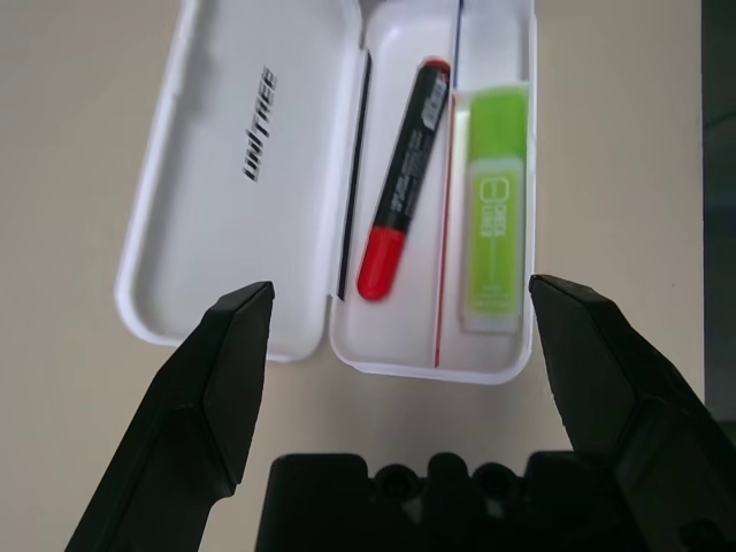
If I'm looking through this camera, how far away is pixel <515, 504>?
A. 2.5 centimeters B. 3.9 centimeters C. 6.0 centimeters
C.
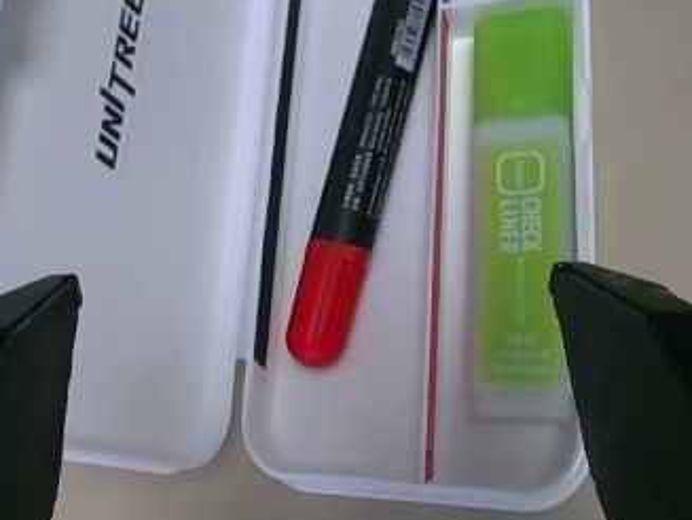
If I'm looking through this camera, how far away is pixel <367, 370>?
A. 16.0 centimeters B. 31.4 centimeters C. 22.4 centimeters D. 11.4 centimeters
C.
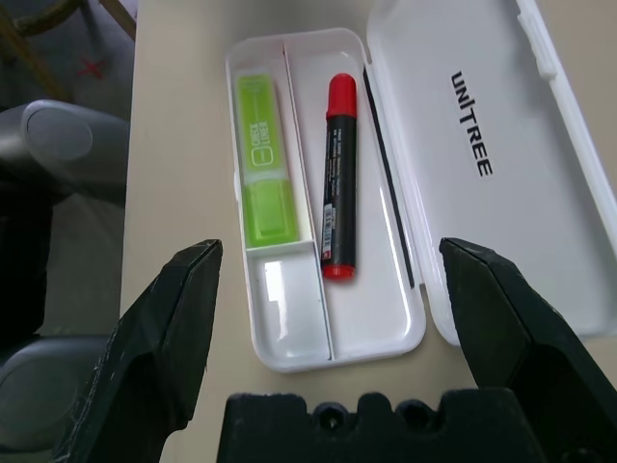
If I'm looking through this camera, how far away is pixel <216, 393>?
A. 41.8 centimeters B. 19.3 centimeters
B.
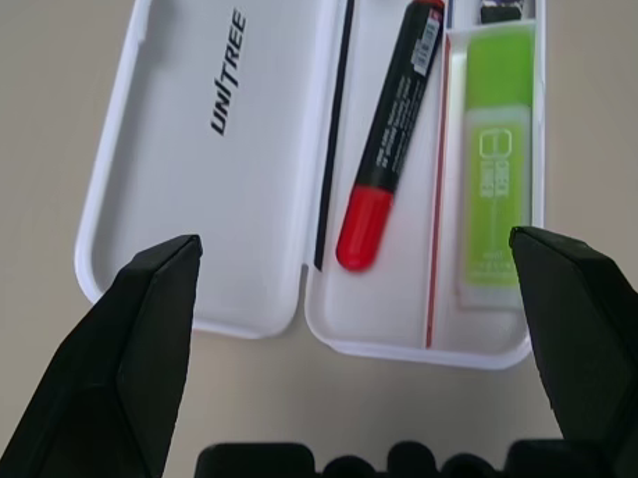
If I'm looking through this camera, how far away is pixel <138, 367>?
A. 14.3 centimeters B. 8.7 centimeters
B.
